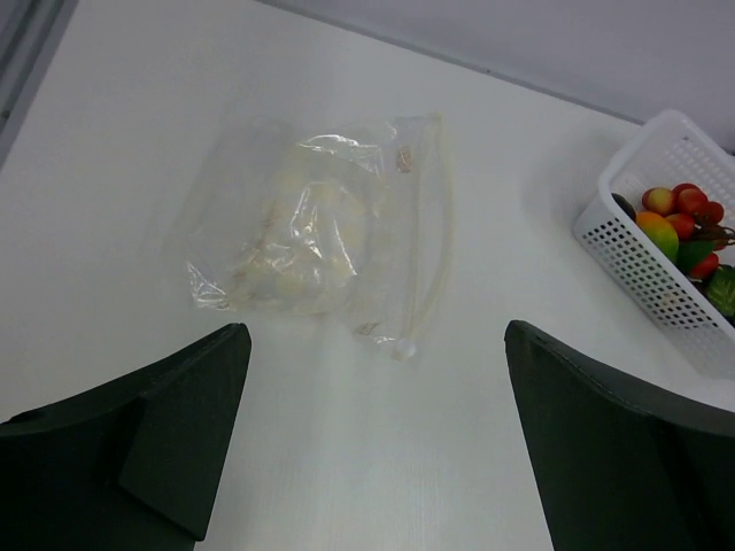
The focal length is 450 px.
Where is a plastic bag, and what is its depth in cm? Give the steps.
Position in the image: (333, 223)
Edge pixels: (184, 245), (452, 235)
Span in the image = √((452 − 184)² + (245 − 235)²) = 268 px
Actual span ≈ 30.8 cm
Distance from the camera = focal length × actual span ÷ span in the image = 450 × 30.8 ÷ 268 = 51.7 cm
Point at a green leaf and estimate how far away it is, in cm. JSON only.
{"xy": [693, 251], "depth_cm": 57.8}
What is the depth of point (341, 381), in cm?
45.0
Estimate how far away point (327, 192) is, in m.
0.527
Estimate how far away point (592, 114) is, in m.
0.741
